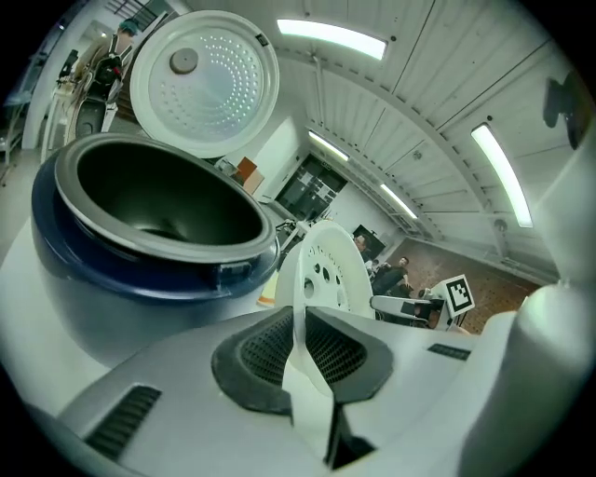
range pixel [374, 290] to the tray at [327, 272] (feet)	10.2
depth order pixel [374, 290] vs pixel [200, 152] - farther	pixel [374, 290]
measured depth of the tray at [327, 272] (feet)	0.6
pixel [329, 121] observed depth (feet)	8.8
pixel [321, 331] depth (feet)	0.3
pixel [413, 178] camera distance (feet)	7.5
